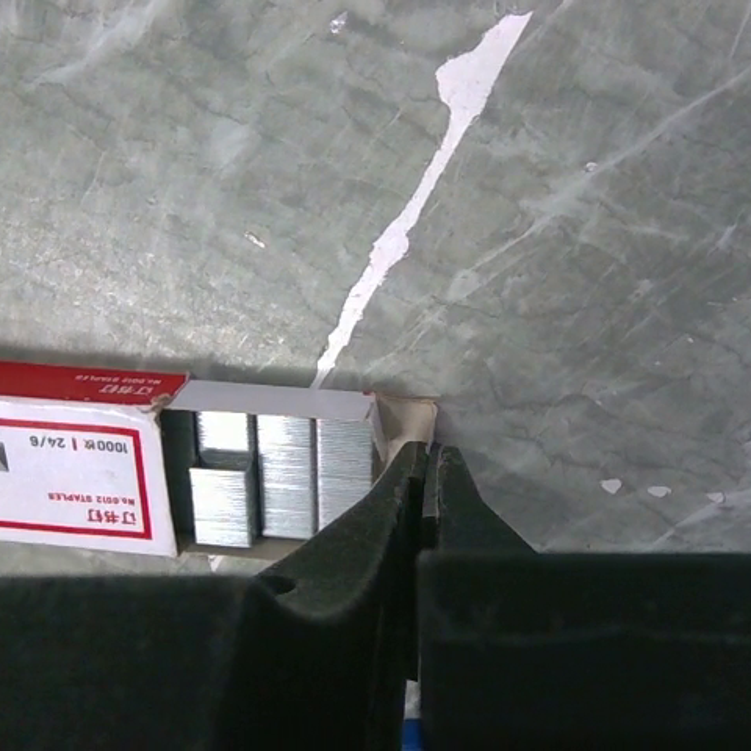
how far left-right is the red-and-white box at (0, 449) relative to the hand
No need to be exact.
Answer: 9 centimeters to the left, more or less.
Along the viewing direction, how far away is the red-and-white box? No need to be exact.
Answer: About 14 centimeters from the camera.
